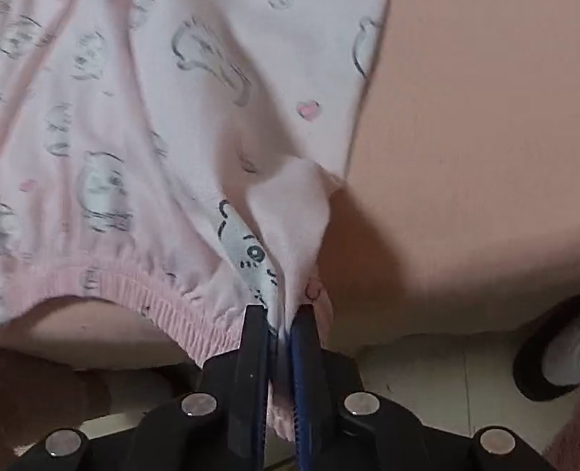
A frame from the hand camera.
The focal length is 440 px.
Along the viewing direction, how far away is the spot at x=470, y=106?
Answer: 6.1 in
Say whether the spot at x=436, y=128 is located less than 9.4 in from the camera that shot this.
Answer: yes
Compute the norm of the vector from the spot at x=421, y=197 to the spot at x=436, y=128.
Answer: 1.1 in
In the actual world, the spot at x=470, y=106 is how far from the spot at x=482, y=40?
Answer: 1.3 in
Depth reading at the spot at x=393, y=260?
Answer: 6.1 in
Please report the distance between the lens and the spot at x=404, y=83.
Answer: 6.5 in
